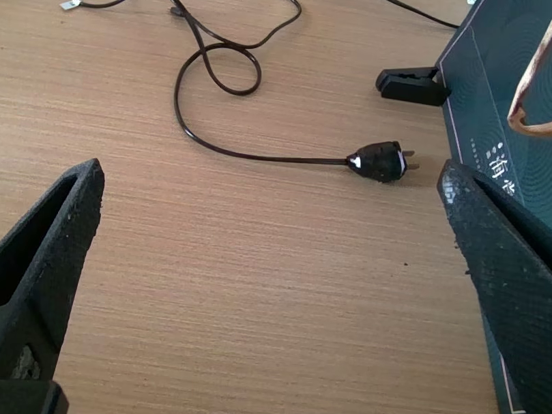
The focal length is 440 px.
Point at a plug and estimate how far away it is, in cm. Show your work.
Location: (379, 164)
Opposite edges: (377, 143), (387, 182)
Span in pixels = sqrt((387 - 377)^2 + (182 - 143)^2) = 40 px
Physical span: about 3.4 cm
Distance from the camera = focal length * physical span / span in pixels = 440 * 3.4 / 40 = 37.4 cm
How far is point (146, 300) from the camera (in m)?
0.292
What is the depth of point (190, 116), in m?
0.383
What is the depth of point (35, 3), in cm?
43.3
